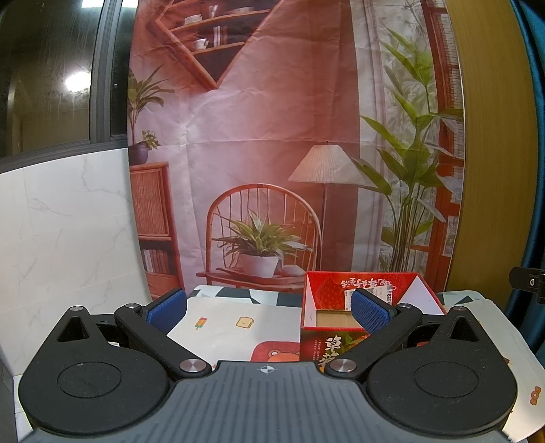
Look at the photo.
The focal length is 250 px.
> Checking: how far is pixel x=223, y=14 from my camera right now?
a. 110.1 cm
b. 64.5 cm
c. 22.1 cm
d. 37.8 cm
b
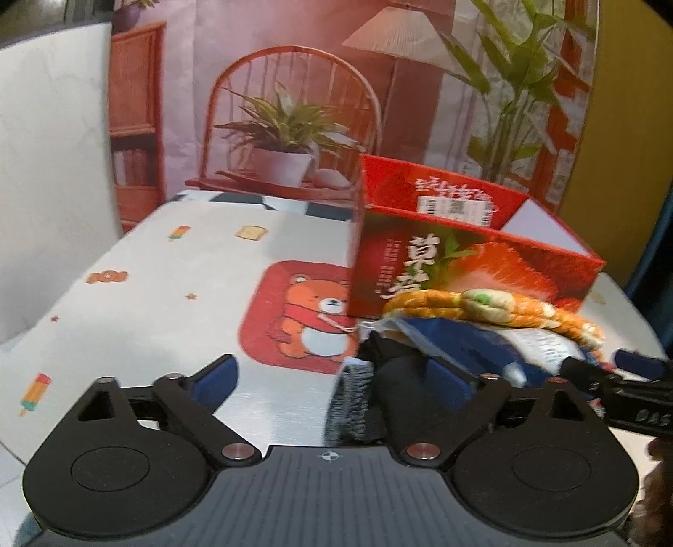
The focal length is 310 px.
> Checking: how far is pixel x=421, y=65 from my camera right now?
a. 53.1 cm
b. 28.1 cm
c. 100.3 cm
a
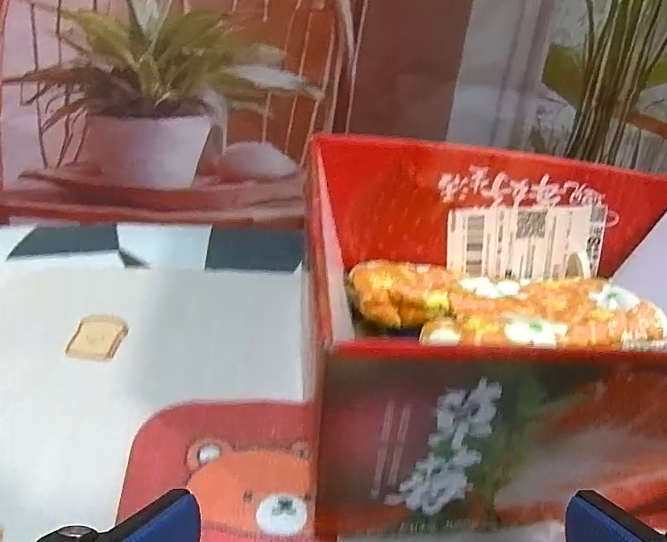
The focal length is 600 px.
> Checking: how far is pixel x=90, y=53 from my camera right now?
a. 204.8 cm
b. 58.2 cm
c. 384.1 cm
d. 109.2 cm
b
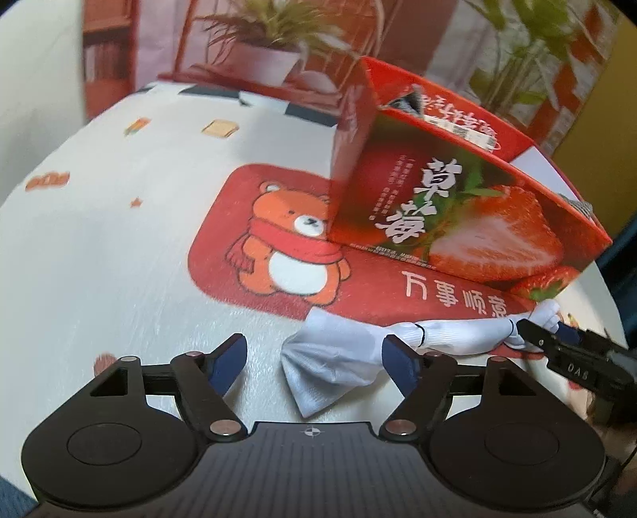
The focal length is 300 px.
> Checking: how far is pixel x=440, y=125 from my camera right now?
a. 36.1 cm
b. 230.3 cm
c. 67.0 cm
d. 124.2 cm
a
